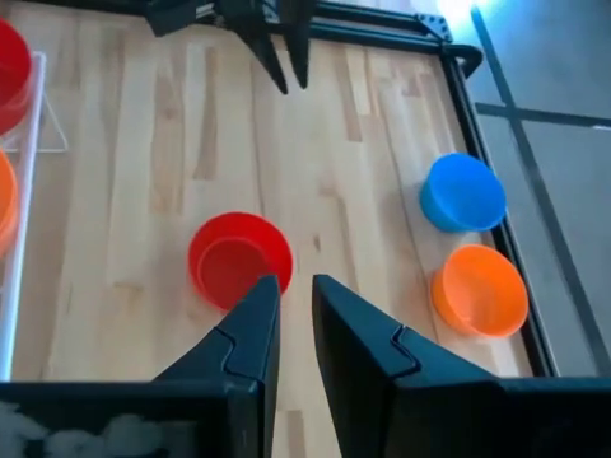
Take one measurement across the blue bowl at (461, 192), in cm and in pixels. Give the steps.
Real size ≈ 12.1 cm
Edge pixels: (420, 192), (503, 192)
Apparent size = 503 - 420 = 83 px
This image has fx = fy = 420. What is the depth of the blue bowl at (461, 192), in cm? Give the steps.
Distance = focal length × real size / apparent size = 420 × 12.1 / 83 = 61.2 cm
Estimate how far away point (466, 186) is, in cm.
61.3
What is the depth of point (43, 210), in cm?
48.5
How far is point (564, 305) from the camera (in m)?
1.683
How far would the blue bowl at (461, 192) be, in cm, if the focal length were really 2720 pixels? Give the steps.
Distance = focal length × real size / apparent size = 2720 × 12.1 / 83 = 396.5 cm
